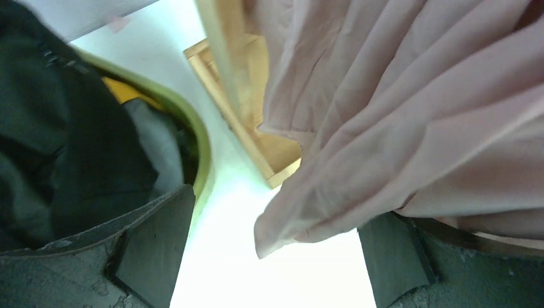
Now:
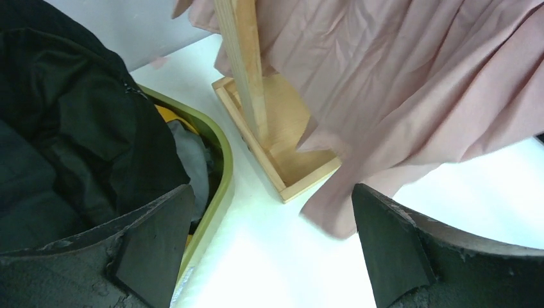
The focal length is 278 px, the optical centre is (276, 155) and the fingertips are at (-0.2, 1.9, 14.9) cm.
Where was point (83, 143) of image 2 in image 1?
[8, 133]
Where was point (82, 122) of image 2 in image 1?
[4, 105]
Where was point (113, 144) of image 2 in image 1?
[53, 133]
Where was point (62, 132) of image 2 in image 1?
out of view
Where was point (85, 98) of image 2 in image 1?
[5, 72]
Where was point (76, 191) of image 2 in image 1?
[1, 197]
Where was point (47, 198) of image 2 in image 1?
out of view
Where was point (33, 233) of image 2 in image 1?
out of view
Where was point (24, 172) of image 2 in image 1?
out of view
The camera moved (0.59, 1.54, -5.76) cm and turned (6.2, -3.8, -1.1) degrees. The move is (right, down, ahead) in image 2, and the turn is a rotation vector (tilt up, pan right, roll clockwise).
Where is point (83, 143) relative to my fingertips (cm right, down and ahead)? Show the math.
In image 1: (8, 133)
Lens distortion: small
Corrected for the turn = (8, 133) rotated by (-6.2, 3.8, 1.1) degrees = (42, 159)
Parallax in x = 42 − 83 = -41 px
Pixels from centre = 42 − 276 = -234 px
Depth = (focal length × move right − pixels from centre × move ahead) ÷ parallax = (278 × 0.59 − (-234) × (-5.76)) ÷ (-41) = (164.02 − 1347.84) ÷ (-41) = -1183.82 ÷ (-41) = 28.9 cm
Right of the camera ≈ -20.3 cm
Down from the camera ≈ -1.2 cm
Offset = (right, down, depth) − fingertips = (-20.3, -1.2, 28.9) − (-0.2, 1.9, 14.9) = (-20.1, -3.1, 14.0) cm
Would the fingertips close on that exact spot? no
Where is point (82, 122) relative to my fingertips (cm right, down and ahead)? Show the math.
In image 1: (4, 105)
Lens distortion: small
Corrected for the turn = (4, 105) rotated by (-6.2, 3.8, 1.1) degrees = (42, 133)
Parallax in x = 42 − 82 = -40 px
Pixels from centre = 42 − 276 = -234 px
Depth = (focal length × move right − pixels from centre × move ahead) ÷ parallax = (278 × 0.59 − (-234) × (-5.76)) ÷ (-40) = (164.02 − 1347.84) ÷ (-40) = -1183.82 ÷ (-40) = 29.6 cm
Right of the camera ≈ -21.0 cm
Down from the camera ≈ -3.5 cm
Offset = (right, down, depth) − fingertips = (-21.0, -3.5, 29.6) − (-0.2, 1.9, 14.9) = (-20.8, -5.4, 14.7) cm
Would the fingertips close on that exact spot? no
